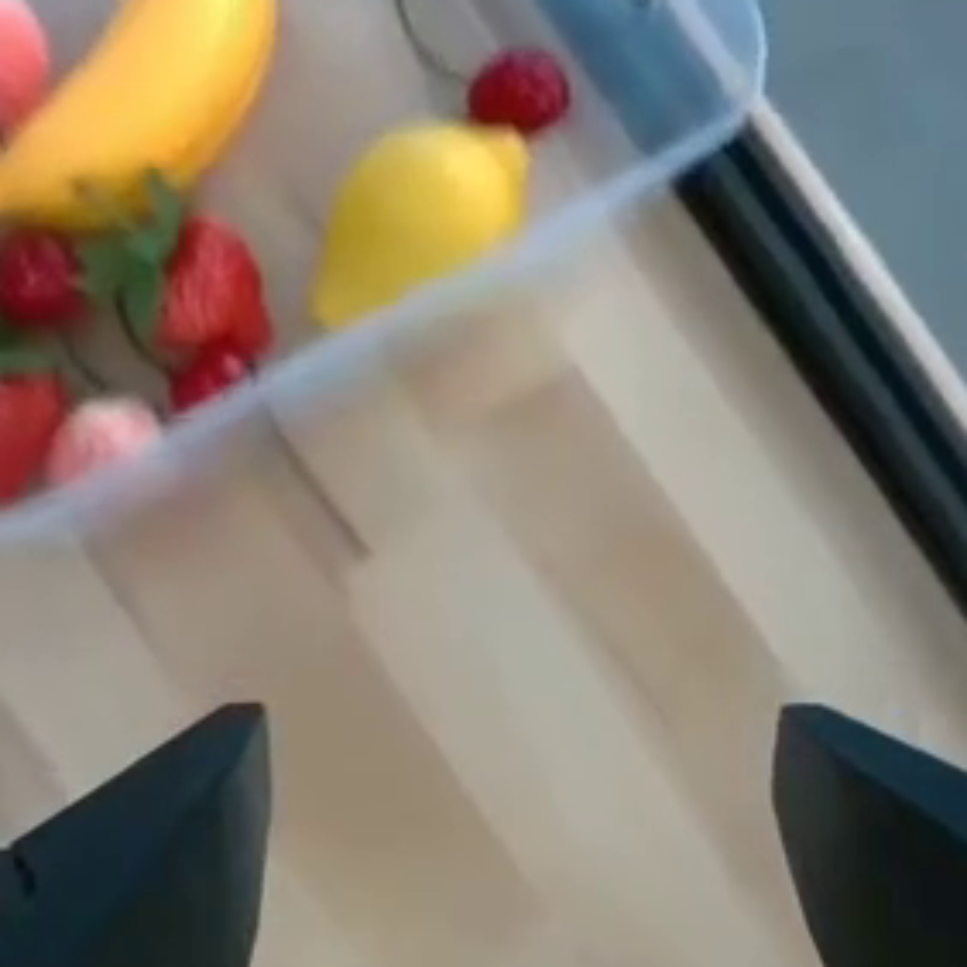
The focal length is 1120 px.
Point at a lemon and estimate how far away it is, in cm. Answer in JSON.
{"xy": [433, 193], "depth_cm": 24.9}
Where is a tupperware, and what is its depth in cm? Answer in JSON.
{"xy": [646, 15], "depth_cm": 25.2}
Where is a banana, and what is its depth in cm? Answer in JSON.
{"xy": [145, 114], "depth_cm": 24.8}
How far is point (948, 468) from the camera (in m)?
0.295
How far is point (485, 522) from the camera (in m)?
0.284
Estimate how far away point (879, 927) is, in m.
0.088
